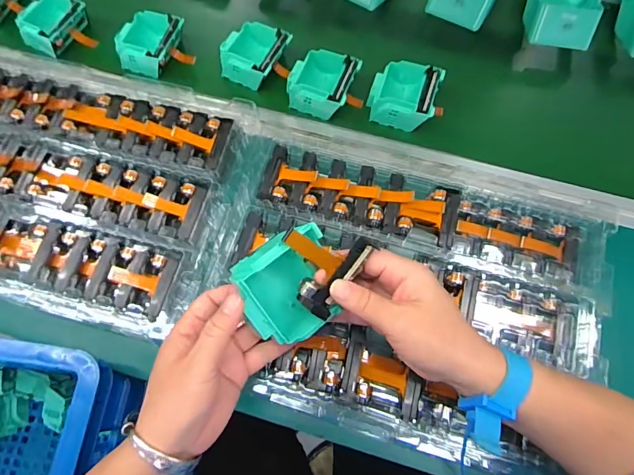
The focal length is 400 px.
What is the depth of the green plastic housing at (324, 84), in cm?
49.8
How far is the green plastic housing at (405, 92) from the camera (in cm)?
49.4
